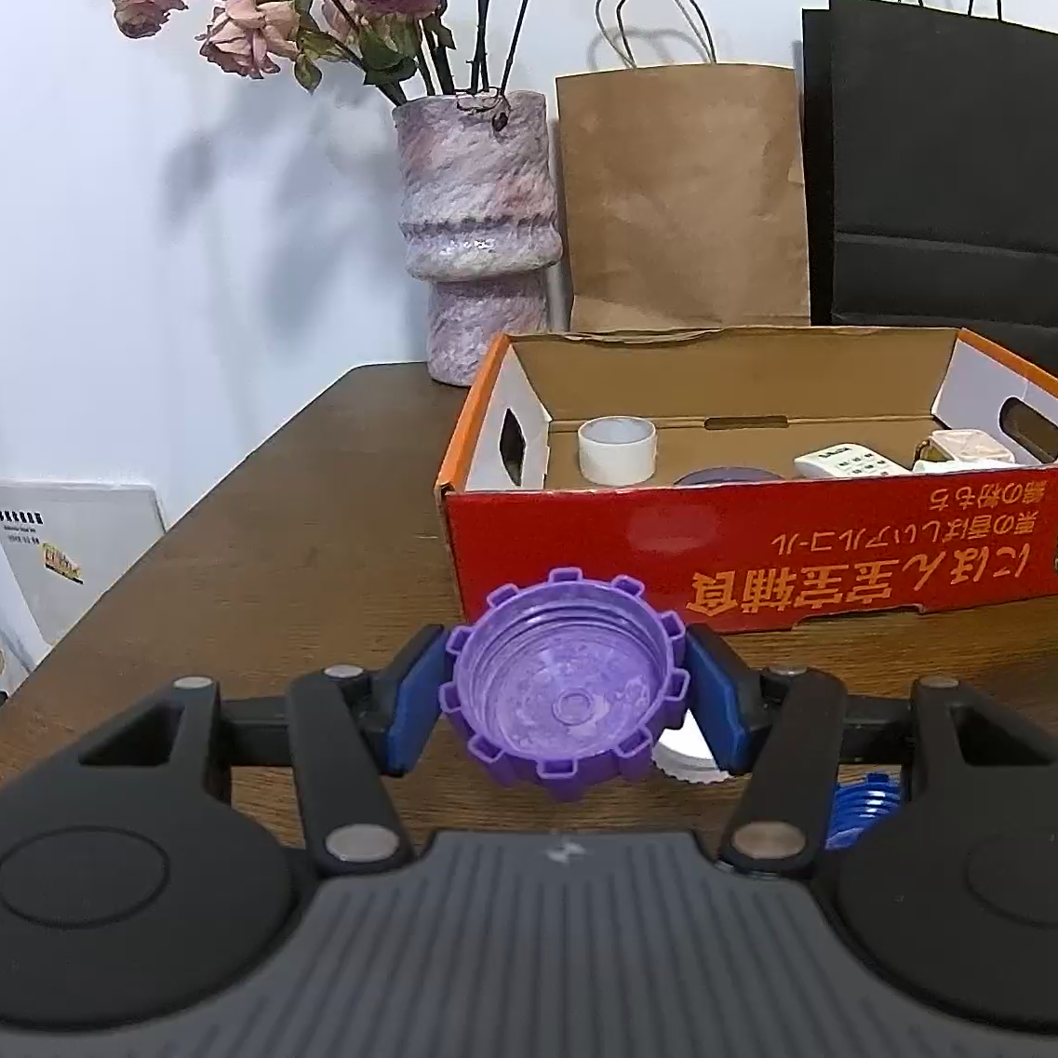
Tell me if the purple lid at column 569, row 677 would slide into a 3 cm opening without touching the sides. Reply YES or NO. NO
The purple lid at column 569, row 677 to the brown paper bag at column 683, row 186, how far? 47 cm
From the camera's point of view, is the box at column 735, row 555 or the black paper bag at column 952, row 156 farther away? the black paper bag
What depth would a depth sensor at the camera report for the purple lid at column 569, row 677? 14 cm
